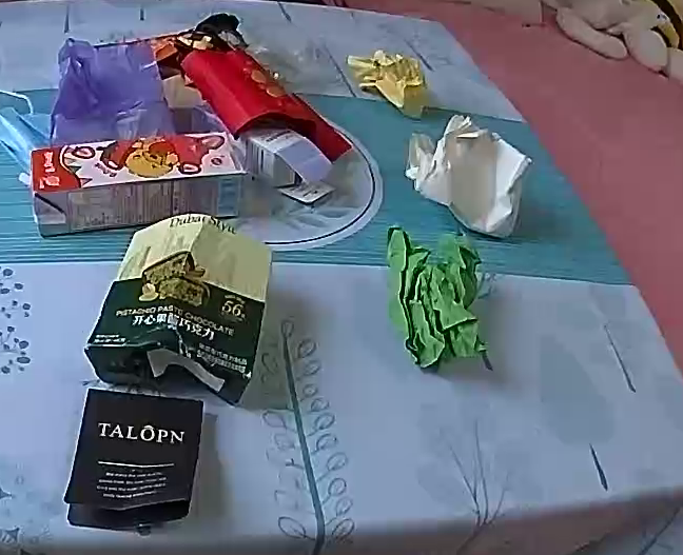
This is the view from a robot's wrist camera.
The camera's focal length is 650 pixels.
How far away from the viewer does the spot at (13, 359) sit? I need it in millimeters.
Around 319 millimeters.
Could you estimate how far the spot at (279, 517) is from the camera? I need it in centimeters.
29.4 centimeters or so.
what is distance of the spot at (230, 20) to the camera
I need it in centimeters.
It's 51.5 centimeters away.
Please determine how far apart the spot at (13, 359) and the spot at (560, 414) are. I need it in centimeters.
Close to 32.8 centimeters.
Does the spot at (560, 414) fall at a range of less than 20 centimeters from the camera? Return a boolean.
False
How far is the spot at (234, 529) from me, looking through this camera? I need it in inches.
The spot at (234, 529) sits about 11.2 inches away.
